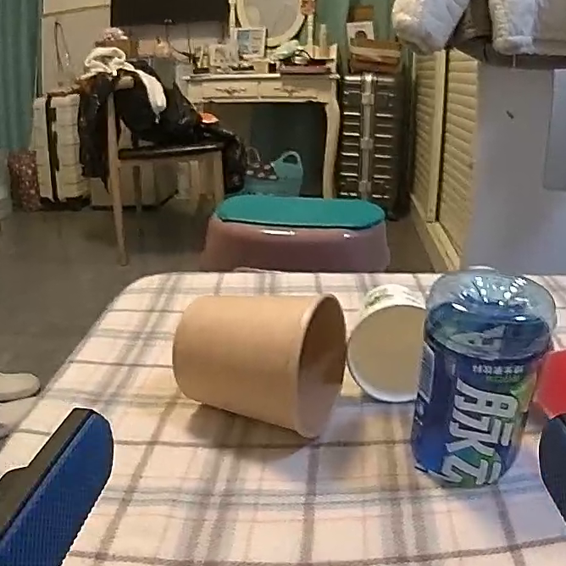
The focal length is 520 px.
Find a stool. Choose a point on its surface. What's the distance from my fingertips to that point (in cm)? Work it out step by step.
Where the fingertips would meet: at (323, 402), depth ≈ 13.1 cm
Stool: at (296, 233), depth ≈ 87.0 cm
Ahead = object depth - fingertip depth = 87.0 - 13.1 = 73.9 cm
Right of the fingertips ≈ -4.5 cm
Down from the fingertips ≈ -9.0 cm
Straight-line distance = sqrt(ahead^2 + right^2 + down^2) = sqrt(73.9^2 + (-4.5)^2 + (-9.0)^2) = 74.6 cm
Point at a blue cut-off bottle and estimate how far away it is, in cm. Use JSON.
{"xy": [479, 380], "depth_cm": 24.6}
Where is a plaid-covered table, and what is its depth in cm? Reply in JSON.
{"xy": [309, 535], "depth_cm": 23.9}
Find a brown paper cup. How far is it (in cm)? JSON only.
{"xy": [259, 364], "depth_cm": 28.5}
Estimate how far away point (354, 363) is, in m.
0.345
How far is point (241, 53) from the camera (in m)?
2.570
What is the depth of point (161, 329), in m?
0.439
